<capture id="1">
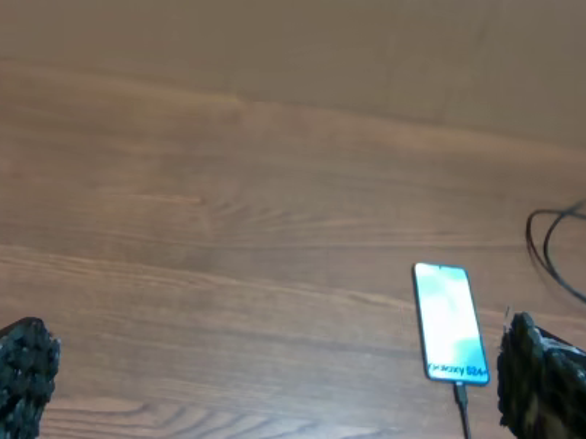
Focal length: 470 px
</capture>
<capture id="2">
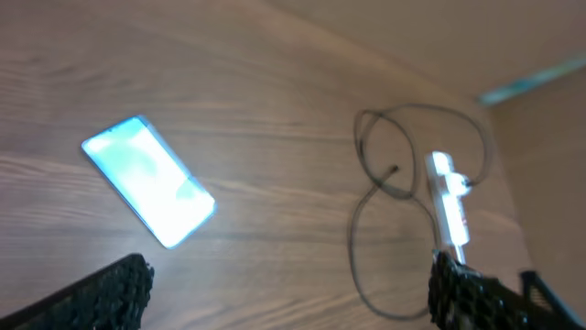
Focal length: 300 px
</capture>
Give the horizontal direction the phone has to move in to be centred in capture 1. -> Left
